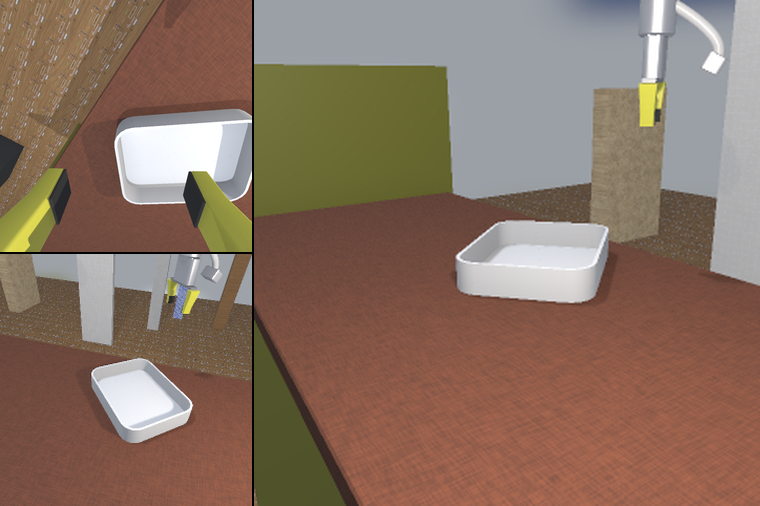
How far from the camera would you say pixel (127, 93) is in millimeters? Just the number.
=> 259
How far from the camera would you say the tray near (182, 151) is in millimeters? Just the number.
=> 304
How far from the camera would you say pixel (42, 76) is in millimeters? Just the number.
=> 1132
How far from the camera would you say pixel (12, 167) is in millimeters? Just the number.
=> 1457
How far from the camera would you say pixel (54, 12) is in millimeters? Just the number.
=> 951
